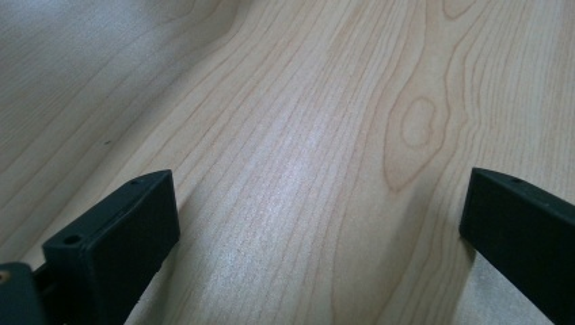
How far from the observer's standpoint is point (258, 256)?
12.2 cm

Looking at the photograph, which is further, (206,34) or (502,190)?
(206,34)

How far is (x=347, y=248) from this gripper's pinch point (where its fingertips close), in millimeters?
34

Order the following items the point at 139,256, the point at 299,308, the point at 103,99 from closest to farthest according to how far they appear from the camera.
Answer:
the point at 139,256 < the point at 299,308 < the point at 103,99

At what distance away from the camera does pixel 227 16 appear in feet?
0.609

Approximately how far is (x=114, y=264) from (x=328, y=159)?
100 mm

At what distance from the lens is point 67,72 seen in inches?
6.53

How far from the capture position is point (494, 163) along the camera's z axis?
141 mm

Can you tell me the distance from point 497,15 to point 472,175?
158 mm

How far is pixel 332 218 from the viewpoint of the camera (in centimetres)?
12.9

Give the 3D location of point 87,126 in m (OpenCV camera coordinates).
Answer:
(-0.103, -0.019, 0.150)

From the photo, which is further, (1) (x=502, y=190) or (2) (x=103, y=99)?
(2) (x=103, y=99)

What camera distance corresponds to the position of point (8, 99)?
0.158 metres

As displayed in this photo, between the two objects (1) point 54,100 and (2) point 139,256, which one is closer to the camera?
(2) point 139,256

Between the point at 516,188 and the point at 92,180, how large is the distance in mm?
163

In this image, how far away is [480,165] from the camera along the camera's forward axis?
14.0 cm

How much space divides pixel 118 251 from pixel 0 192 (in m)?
0.118

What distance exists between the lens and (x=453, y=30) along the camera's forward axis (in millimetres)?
181

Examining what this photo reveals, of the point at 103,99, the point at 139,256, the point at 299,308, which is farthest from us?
the point at 103,99

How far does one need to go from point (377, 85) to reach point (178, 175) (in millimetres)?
114

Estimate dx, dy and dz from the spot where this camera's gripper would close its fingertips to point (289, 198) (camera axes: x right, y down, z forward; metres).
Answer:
(-0.009, 0.009, 0.020)

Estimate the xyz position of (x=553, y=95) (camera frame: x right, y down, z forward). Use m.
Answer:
(0.145, -0.037, 0.159)

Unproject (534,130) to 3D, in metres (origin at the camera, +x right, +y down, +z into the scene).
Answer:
(0.126, -0.016, 0.149)

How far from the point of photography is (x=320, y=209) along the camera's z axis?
131 mm

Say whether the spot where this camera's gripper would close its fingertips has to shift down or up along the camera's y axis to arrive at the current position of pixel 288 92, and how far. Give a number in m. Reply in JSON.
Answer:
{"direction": "up", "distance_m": 0.045}

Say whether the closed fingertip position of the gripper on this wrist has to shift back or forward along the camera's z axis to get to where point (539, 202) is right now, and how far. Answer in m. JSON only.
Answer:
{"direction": "back", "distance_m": 0.043}

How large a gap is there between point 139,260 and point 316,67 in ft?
0.440
